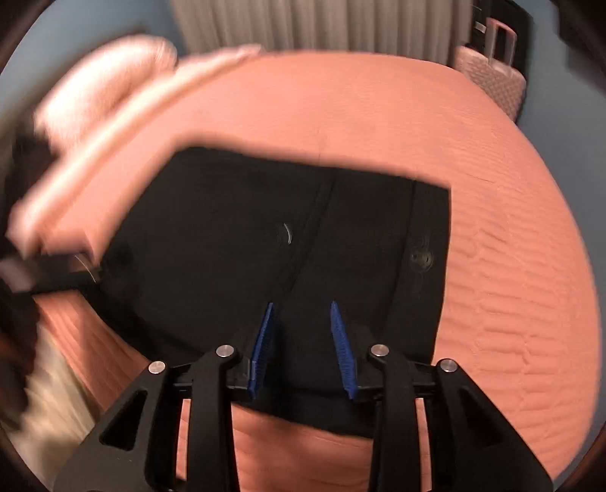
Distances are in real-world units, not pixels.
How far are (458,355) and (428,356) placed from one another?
0.78 inches

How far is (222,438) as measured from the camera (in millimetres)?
39

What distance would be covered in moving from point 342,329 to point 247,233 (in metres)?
0.10

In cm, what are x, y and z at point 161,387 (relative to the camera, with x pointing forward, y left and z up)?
(5.3, 4.3, -4.3)

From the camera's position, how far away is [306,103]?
0.31 meters

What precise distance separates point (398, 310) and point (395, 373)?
0.211 feet

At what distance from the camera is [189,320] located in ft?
0.43

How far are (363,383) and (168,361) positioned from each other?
0.12 m

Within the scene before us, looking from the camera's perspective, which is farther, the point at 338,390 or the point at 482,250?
the point at 482,250

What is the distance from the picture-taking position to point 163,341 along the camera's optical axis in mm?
124

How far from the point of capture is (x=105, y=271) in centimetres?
15.9

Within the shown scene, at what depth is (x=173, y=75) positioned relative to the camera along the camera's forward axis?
2.163ft

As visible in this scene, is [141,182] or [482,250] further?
[141,182]

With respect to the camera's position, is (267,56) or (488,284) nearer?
(488,284)

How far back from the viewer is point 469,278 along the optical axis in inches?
4.85

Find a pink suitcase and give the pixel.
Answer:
(492,72)

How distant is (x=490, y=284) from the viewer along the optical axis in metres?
0.12

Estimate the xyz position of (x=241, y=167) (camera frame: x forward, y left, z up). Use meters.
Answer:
(0.213, 0.059, 0.079)
